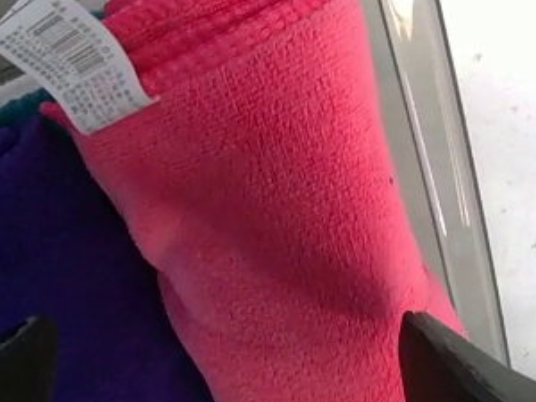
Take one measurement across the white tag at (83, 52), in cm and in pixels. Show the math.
Real span ≈ 1.9 cm
Endpoints: (48, 90), (106, 28)
Apparent span = √((106 - 48)² + (90 - 28)²) = 85 px
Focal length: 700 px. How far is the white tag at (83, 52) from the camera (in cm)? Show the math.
Depth = focal length × real span / apparent span = 700 × 1.9 / 85 = 15.6 cm
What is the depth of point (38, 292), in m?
0.182
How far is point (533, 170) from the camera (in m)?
0.348
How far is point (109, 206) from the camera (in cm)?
19.1
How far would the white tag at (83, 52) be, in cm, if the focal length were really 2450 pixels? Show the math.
Depth = focal length × real span / apparent span = 2450 × 1.9 / 85 = 54.8 cm
